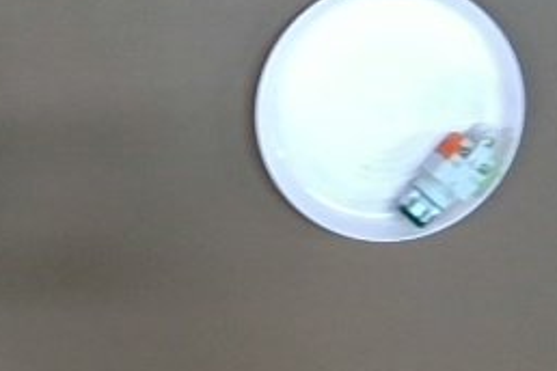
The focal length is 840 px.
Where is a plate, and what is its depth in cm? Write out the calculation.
Location: (391, 65)
Endpoints: (255, 110), (523, 110)
Span in pixels = 523 - 255 = 268 px
Physical span ≈ 18.7 cm
Distance = focal length · physical span / span in pixels = 840 · 18.7 / 268 = 58.6 cm
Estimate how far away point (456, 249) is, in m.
0.617
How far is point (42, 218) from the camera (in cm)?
62.4
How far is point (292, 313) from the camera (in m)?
0.632
